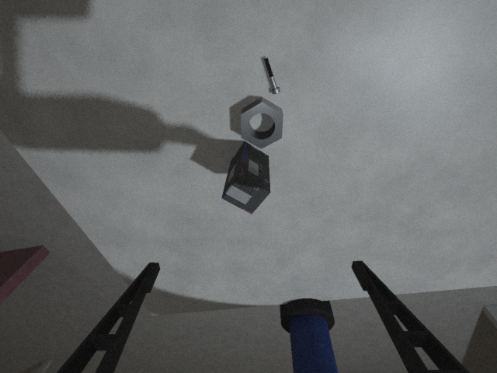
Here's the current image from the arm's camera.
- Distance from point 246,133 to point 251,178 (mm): 51
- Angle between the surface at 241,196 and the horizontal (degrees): 0
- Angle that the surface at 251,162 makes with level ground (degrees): 90
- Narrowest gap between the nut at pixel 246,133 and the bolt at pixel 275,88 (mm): 8
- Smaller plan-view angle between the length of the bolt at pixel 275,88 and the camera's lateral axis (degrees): 68
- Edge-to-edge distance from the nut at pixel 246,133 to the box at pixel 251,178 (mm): 8
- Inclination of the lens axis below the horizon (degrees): 57
